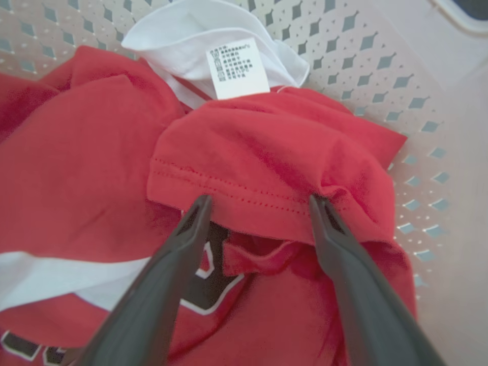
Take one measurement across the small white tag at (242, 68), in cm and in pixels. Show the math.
Real size ≈ 2.9 cm
Endpoints: (211, 77), (262, 63)
Size in the image = sqrt((262 - 211)^2 + (77 - 63)^2) = 53 px
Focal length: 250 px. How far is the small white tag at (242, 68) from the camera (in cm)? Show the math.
Distance from the camera = focal length * real size / size in the image = 250 * 2.9 / 53 = 13.7 cm
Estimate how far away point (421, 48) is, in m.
0.109
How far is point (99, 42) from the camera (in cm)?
14.1
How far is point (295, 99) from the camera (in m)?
0.135
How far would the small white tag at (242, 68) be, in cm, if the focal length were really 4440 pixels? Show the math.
Distance from the camera = focal length * real size / size in the image = 4440 * 2.9 / 53 = 242.9 cm
